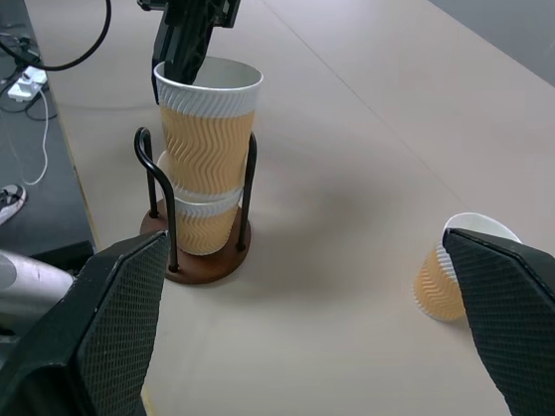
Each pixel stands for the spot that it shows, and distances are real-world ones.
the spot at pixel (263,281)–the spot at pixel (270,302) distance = 0.02 meters
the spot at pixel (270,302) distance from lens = 0.35 meters
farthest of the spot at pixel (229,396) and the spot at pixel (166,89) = the spot at pixel (229,396)
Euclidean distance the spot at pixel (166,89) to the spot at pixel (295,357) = 0.23 meters
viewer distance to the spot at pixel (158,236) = 0.10 meters
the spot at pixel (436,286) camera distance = 0.35 meters
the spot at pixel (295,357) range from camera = 0.32 meters
